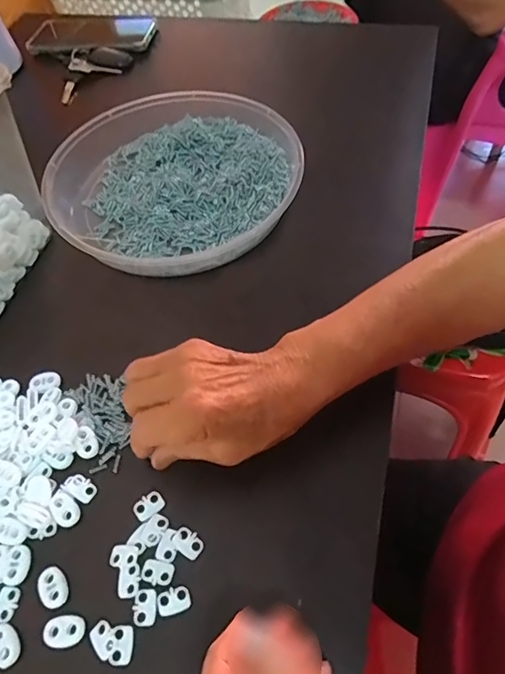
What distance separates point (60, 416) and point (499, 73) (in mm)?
960

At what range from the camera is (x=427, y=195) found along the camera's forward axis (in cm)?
116.0

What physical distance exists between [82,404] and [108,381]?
0.025 m

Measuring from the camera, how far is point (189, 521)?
308mm

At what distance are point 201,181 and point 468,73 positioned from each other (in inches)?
30.07

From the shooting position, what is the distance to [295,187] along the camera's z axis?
16.88 inches

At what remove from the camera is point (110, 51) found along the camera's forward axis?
2.081 feet

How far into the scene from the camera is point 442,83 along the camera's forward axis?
38.76 inches

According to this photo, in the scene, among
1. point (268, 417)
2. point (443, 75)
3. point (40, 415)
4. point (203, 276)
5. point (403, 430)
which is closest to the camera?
point (268, 417)

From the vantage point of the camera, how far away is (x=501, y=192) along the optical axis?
4.873ft

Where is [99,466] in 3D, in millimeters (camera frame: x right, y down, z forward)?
(-103, 87, 332)

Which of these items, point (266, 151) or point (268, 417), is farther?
point (266, 151)

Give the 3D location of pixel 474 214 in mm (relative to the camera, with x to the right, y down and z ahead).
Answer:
(658, -362, 1467)

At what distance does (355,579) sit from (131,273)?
0.954 feet

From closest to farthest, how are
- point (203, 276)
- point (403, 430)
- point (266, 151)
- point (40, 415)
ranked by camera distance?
point (40, 415) < point (203, 276) < point (266, 151) < point (403, 430)

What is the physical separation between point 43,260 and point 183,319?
15.2cm

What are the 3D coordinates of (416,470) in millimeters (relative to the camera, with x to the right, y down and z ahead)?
(178, 145, 535)

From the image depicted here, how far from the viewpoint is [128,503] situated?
317mm

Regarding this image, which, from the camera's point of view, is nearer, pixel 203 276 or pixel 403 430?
pixel 203 276

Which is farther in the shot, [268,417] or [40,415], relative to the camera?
[40,415]

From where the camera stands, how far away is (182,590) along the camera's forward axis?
0.287m

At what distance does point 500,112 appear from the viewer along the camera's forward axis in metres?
0.982

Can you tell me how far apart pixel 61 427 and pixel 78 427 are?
11 millimetres
